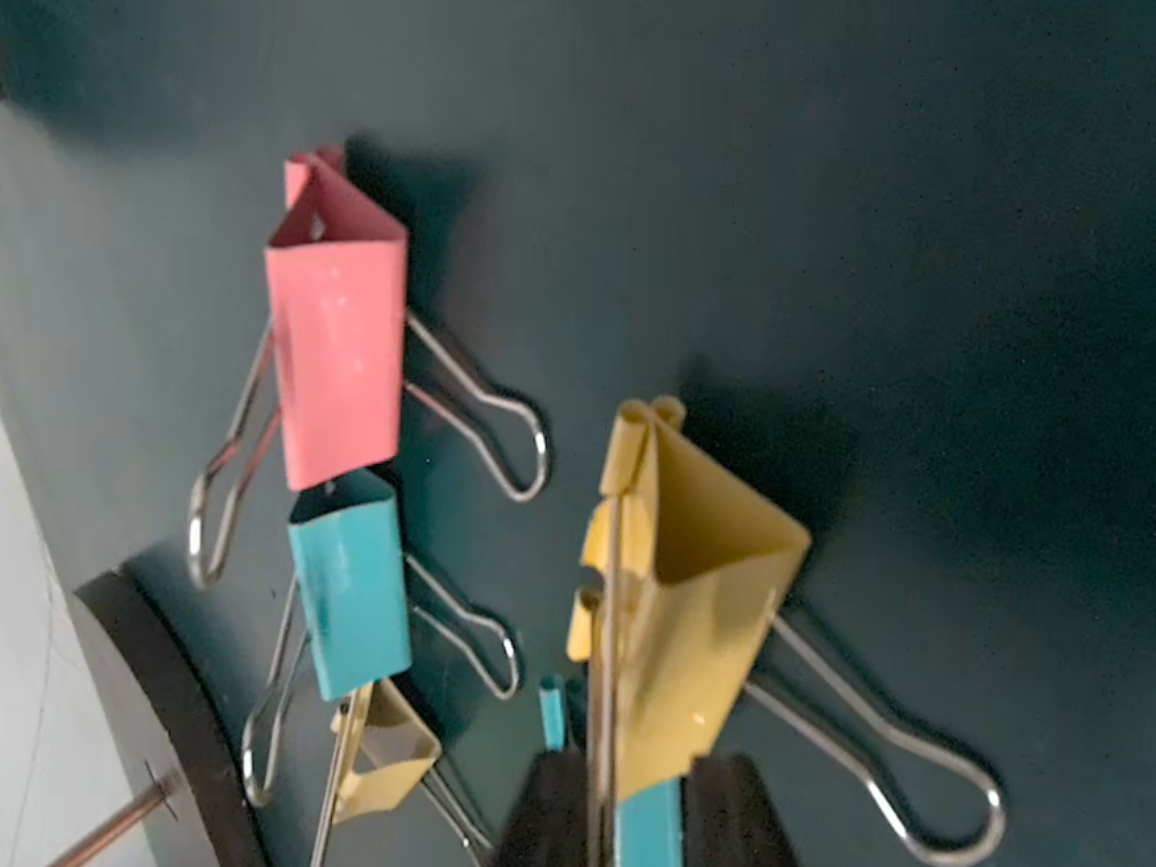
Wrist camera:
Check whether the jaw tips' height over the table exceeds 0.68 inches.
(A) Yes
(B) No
(A) Yes
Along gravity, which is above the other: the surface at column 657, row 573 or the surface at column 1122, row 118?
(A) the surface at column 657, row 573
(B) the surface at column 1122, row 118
(A) the surface at column 657, row 573
